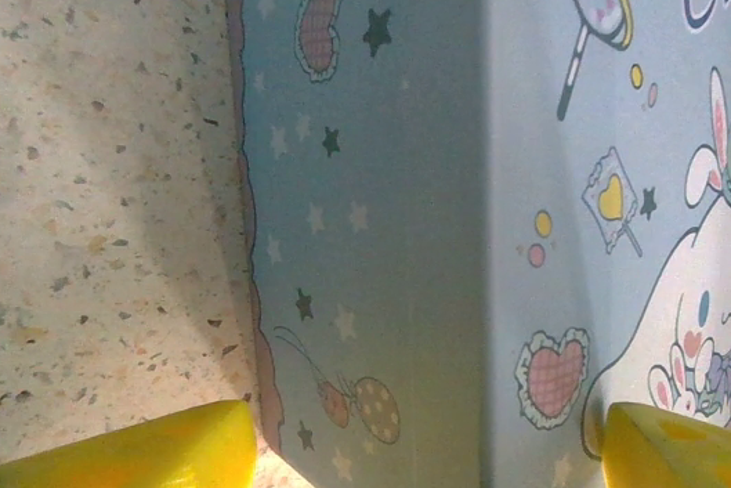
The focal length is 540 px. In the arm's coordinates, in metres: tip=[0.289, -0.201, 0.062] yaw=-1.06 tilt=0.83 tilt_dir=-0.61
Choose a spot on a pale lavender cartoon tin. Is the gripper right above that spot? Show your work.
Pale lavender cartoon tin: pixel (393, 179)
Spot straight below the gripper: (425, 430)
Offset right in the image ≈ -0.012 m
Offset up in the image ≈ 0.044 m
Image right, in the arm's axes = (cos(yaw), sin(yaw)) = (cos(-1.06), sin(-1.06)) = (0.489, -0.872)
Image up, in the arm's axes = (-sin(yaw), cos(yaw)) = (0.872, 0.489)
Move = offset right × image right + offset up × image up = -0.012 × (0.489, -0.872) + 0.044 × (0.872, 0.489) = (0.033, 0.032) m
Target = tip + move = (0.289, -0.201) + (0.033, 0.032) = (0.322, -0.169) m
Distance to move = √(0.033² + 0.032²) = 0.046 m
Lined up (within 0.02 m)? 0.046 ≥ 0.02, so no
